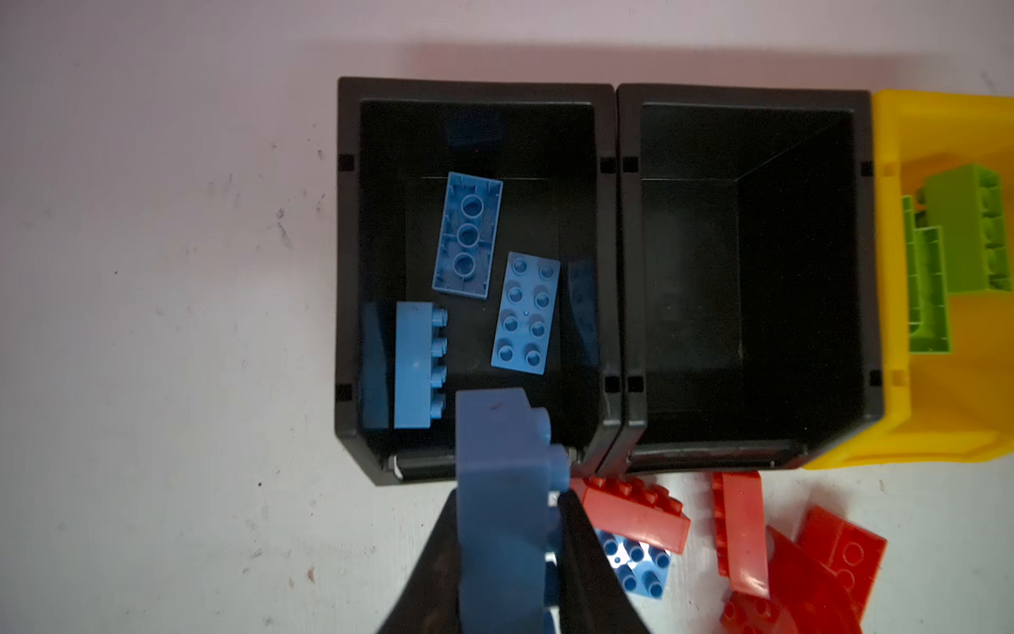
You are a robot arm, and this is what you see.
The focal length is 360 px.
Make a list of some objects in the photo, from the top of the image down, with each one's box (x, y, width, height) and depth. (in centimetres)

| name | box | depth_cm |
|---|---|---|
| black plastic bin | [335, 78, 287, 406] | 19.3 |
| black plastic bin | [600, 85, 283, 389] | 22.9 |
| green toy brick | [902, 196, 20, 138] | 19.3 |
| red toy brick | [712, 472, 57, 127] | 20.6 |
| red toy brick | [571, 477, 120, 77] | 20.1 |
| red toy brick | [797, 506, 90, 114] | 22.0 |
| red toy brick | [768, 527, 93, 107] | 20.0 |

